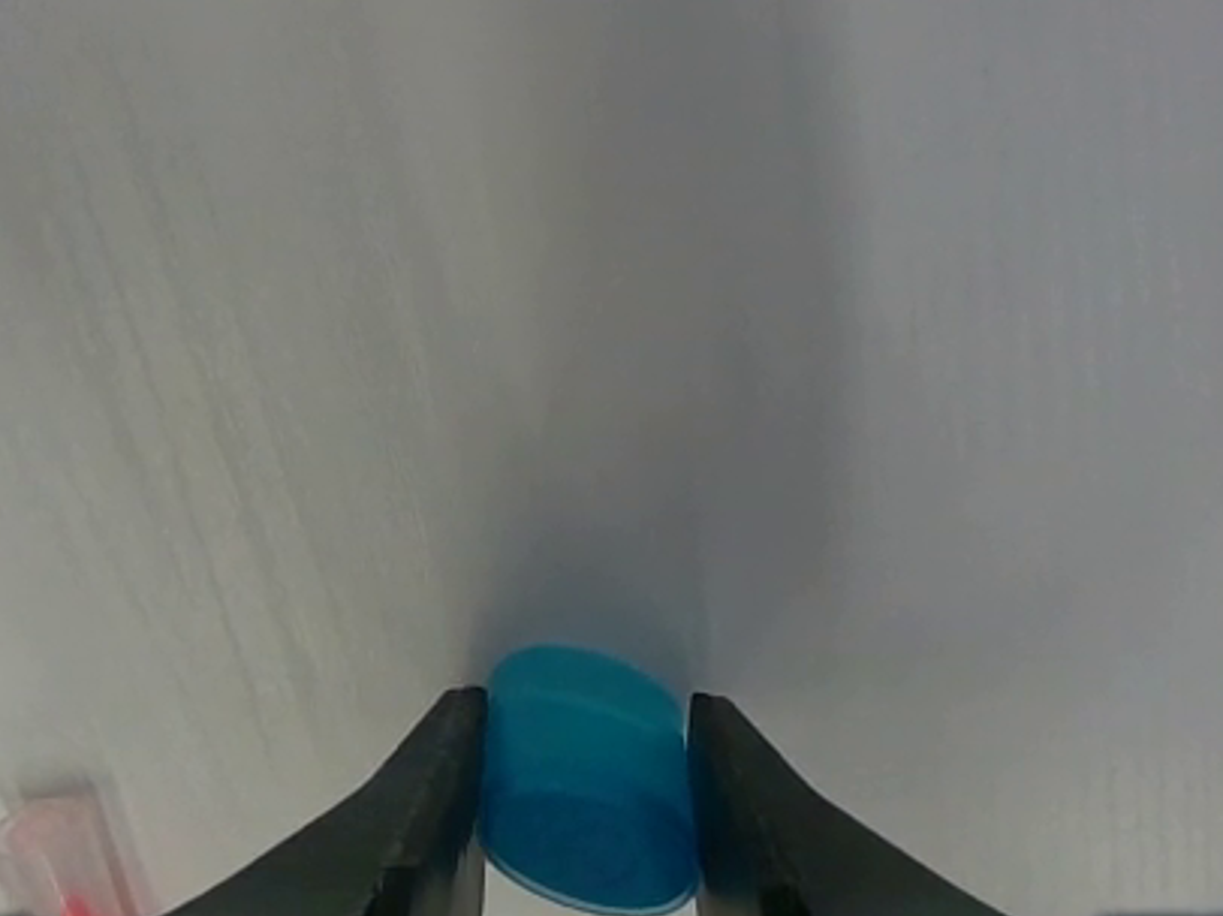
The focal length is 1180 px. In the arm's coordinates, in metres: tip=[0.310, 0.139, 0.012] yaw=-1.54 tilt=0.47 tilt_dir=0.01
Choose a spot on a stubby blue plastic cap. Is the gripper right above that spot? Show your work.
Stubby blue plastic cap: at (591, 815)
Where the gripper would land: (588, 724)
Error right in the image ≈ 0.001 m
Error up in the image ≈ -0.001 m
Image right, in the arm's axes = (cos(yaw), sin(yaw)) = (cos(-1.54), sin(-1.54)) = (0.031, -1.000)
Image up, in the arm's axes = (-sin(yaw), cos(yaw)) = (1.000, 0.031)
Move = error right * image right + error up * image up = 0.001 * (0.031, -1.000) + (-0.001) * (1.000, 0.031) = (-0.001, -0.001) m
Target = tip + move = (0.310, 0.139) + (-0.001, -0.001) = (0.309, 0.138) m
Distance to move = sqrt((-0.001)^2 + (-0.001)^2) = 0.001 m
Lined up (within 0.02 m)? 0.001 < 0.02, so yes
